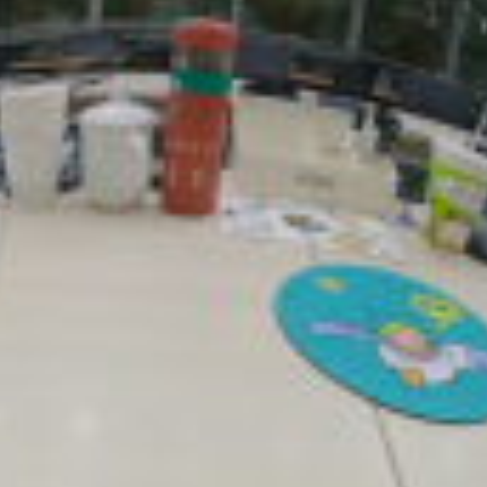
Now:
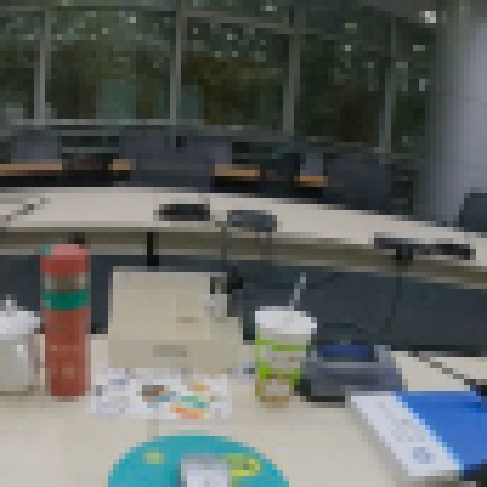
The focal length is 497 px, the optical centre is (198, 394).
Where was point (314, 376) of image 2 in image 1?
[481, 232]
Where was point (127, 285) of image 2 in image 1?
[252, 111]
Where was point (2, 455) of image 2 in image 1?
[106, 269]
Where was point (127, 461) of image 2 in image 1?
[295, 285]
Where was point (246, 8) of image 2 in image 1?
out of view
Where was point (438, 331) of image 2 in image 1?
out of view
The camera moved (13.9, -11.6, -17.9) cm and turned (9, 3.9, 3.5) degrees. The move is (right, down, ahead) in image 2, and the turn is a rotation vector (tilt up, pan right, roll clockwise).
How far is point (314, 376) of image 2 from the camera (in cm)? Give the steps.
Same point in image 1: (481, 232)
Lens distortion: too large to triangulate
Depth ≈ 79.1 cm
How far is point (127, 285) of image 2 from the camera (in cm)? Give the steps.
Same point in image 1: (252, 111)
Lens distortion: too large to triangulate
Depth ≈ 86.3 cm
